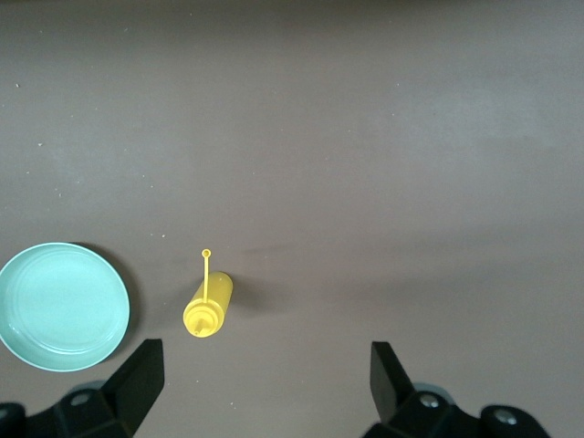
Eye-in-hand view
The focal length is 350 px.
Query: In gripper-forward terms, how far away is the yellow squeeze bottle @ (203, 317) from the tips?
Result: about 9.2in
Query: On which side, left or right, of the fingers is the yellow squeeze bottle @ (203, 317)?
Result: left
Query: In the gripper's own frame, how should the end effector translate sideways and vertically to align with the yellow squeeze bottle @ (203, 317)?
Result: 3.6in to the left; 3.1in down
